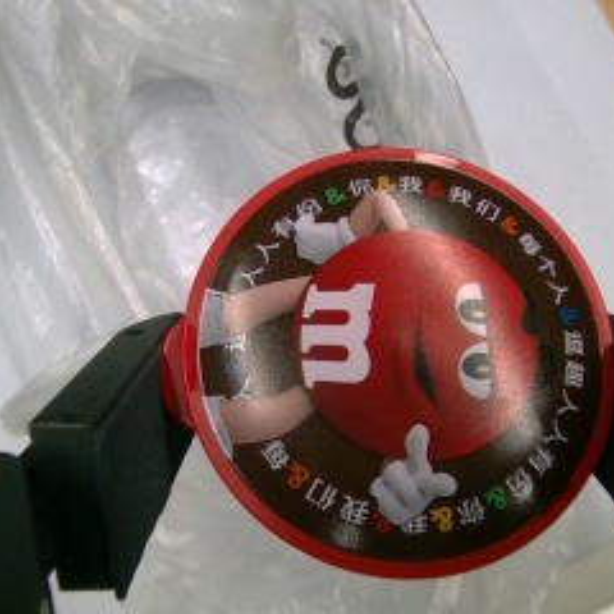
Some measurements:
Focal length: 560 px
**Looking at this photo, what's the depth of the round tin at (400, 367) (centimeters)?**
It's roughly 8.1 cm from the lens.

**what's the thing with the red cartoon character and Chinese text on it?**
an M&M's candy container

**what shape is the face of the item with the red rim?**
round, like a disc

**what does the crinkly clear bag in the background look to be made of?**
It looks like thin, see-through plastic.

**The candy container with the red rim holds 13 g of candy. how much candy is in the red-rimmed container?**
13 g

